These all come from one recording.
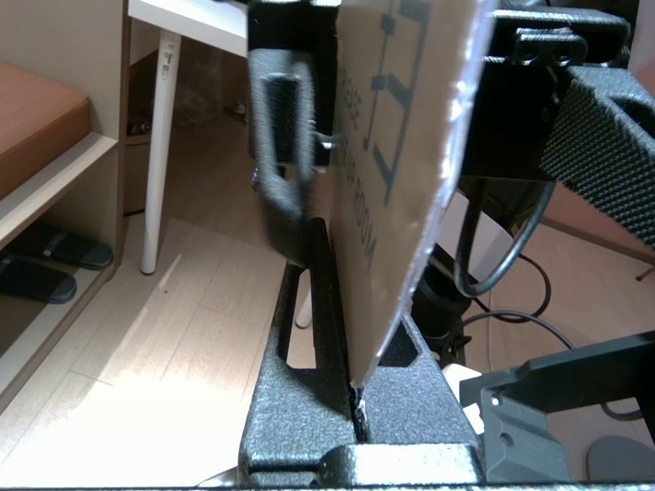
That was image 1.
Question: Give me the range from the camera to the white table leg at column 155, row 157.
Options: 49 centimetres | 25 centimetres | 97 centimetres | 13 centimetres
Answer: 97 centimetres

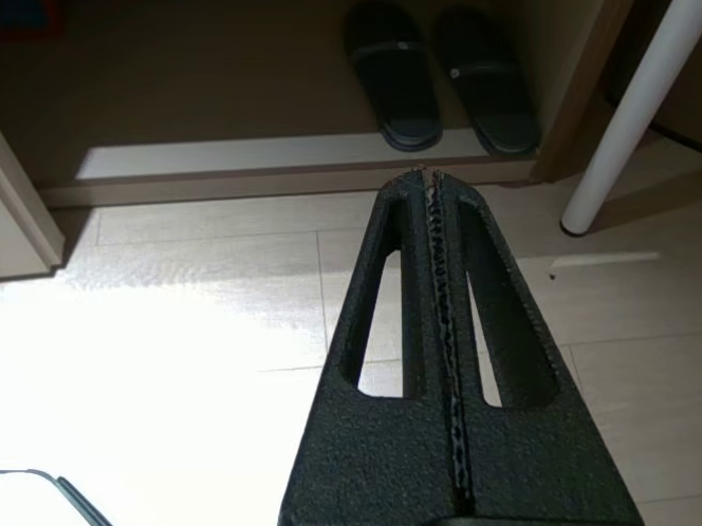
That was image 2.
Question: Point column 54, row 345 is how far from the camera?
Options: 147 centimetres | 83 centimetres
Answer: 83 centimetres

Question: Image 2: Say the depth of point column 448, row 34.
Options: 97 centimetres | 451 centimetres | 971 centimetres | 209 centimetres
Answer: 97 centimetres

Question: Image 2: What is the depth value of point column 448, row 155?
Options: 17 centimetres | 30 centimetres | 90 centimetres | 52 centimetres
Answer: 90 centimetres

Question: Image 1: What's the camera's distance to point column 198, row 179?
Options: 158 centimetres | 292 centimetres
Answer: 158 centimetres

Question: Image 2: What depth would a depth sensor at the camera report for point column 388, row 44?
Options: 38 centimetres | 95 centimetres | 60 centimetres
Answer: 95 centimetres

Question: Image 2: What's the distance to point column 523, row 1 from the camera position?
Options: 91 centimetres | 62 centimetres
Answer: 91 centimetres

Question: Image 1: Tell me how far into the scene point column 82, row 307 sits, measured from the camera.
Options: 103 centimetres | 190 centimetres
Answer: 103 centimetres

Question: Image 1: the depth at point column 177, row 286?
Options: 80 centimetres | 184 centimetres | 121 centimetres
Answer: 121 centimetres

